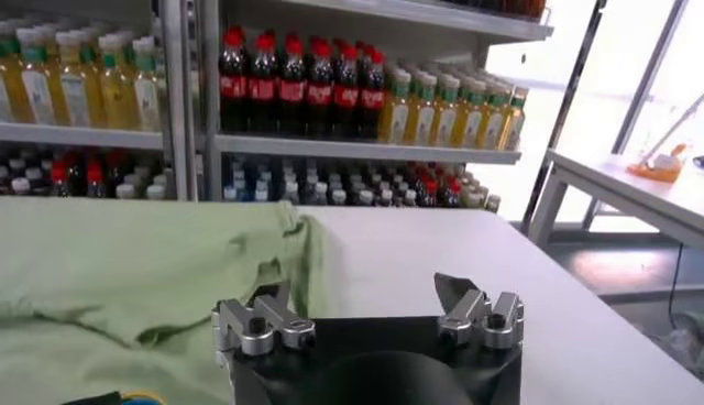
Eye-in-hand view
For this image, is the camera closer to the spot at (34,99) or not, when compared with the spot at (608,258)? True or false?
=> True
For this image, is the camera closer to the spot at (604,66) or not, when compared with the spot at (341,36)? True or false?
=> False
For this image, is the camera closer to the spot at (473,188) or not, when compared with the spot at (125,309)? True or false?
=> False
Now find how far the spot at (125,309) is from the spot at (608,258). [m] Leave out the unit.
=> 2.50
i need the depth for the spot at (686,51)
[m] Leave out the unit.
=> 1.85
